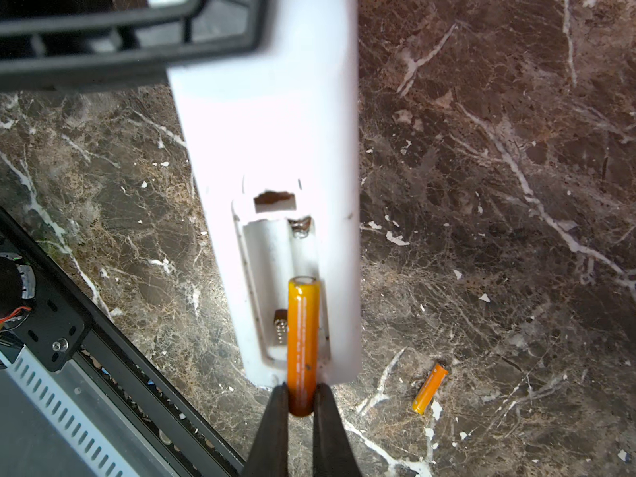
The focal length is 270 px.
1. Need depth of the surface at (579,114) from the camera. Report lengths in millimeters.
236mm
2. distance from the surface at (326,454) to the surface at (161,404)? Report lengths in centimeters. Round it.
28cm
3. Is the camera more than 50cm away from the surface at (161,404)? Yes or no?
no
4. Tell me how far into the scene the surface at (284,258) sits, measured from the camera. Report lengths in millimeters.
90mm
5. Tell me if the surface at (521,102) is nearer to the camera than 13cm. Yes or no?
no
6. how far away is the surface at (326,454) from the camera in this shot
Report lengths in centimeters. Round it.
6cm
